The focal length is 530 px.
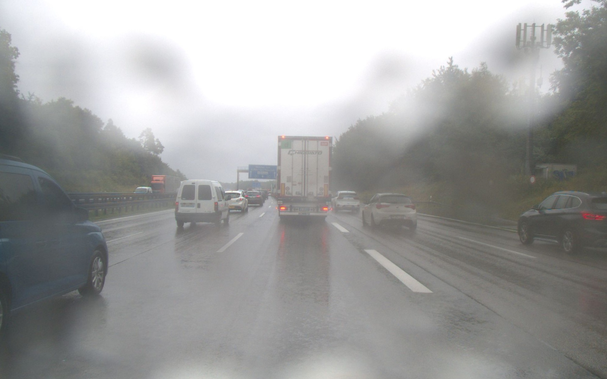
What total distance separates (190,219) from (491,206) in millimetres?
37797

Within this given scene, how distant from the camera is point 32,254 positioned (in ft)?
17.9

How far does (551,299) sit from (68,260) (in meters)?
6.75

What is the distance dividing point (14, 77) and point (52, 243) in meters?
85.9

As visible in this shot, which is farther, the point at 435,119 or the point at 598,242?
the point at 435,119

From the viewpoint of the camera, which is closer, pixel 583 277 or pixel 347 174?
pixel 583 277

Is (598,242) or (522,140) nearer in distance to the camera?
(598,242)

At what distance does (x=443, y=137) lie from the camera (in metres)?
68.7

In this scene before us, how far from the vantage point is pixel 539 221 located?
1566 cm

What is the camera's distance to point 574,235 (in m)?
13.5

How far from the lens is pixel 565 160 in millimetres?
62741

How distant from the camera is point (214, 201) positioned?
834 inches

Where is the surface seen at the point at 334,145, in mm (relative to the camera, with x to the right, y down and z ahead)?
(1475, -2000, 24976)

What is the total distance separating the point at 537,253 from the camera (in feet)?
44.0

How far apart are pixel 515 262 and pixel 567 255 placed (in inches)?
84.3

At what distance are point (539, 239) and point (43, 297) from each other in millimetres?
13960

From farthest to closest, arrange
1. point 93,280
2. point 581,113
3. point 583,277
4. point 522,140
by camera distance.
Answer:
point 522,140, point 581,113, point 583,277, point 93,280

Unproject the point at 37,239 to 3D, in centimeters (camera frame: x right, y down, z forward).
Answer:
(-289, 51, 578)

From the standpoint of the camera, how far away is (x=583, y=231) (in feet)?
42.7

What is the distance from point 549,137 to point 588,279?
5974cm

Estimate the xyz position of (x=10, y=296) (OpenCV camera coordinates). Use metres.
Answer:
(-2.75, 0.96, 5.00)

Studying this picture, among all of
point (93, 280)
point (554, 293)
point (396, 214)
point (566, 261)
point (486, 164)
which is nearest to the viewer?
point (93, 280)

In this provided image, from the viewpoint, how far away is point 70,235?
6437mm
